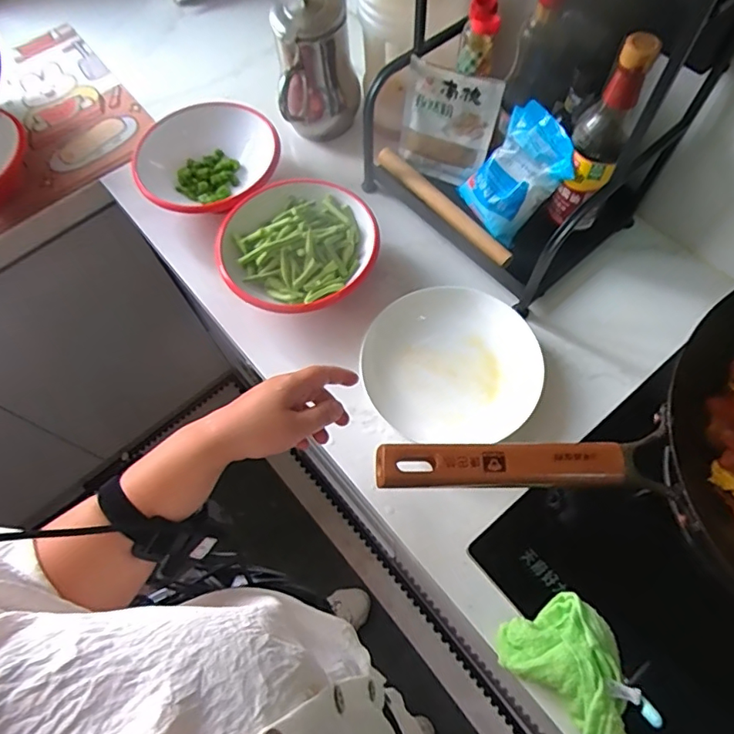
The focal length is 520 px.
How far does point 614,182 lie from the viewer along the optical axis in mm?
535

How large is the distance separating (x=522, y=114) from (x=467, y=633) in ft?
3.65

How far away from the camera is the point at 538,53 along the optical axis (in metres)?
0.58

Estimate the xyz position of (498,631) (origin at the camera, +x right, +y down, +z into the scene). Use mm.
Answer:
(127, 256, 507)

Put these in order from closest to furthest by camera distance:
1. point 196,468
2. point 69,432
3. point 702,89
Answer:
1. point 196,468
2. point 702,89
3. point 69,432

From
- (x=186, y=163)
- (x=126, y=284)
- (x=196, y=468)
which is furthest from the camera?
(x=126, y=284)

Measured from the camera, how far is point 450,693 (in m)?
1.18

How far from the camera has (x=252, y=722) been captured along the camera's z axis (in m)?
0.24

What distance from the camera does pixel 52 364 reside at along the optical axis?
3.494 ft

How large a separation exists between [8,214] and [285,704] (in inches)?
32.72

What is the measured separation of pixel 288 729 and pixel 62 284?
932 millimetres

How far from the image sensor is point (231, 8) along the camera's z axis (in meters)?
0.98

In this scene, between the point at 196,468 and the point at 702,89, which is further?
the point at 702,89

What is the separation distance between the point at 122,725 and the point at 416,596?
1.16 metres

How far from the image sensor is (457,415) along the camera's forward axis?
2.023 feet

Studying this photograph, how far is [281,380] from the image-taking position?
48.0 cm

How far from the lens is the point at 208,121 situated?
2.450ft

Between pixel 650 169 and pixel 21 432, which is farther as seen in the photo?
pixel 21 432

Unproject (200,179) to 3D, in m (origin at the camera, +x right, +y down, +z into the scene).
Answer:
(-0.237, -0.268, 0.749)

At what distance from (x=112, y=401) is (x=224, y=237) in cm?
72.7

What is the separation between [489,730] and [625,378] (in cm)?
95.3

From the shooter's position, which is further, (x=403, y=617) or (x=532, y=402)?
(x=403, y=617)

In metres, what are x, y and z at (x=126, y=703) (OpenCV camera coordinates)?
(-0.101, 0.142, 0.221)
